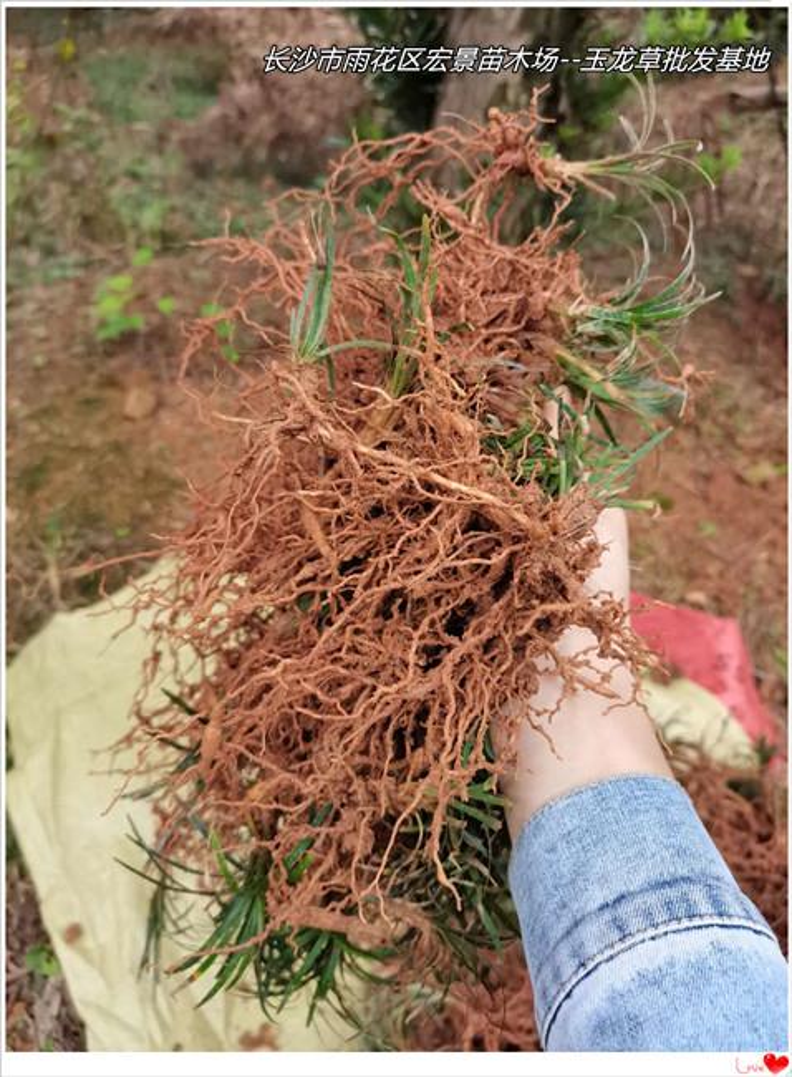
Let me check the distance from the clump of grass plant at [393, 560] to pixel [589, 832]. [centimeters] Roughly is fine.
12
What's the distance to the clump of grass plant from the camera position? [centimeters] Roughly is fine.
45
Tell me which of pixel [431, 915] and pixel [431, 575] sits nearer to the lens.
pixel [431, 575]
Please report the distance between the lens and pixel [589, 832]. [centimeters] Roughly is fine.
45
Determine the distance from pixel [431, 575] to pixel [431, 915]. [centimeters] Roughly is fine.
15
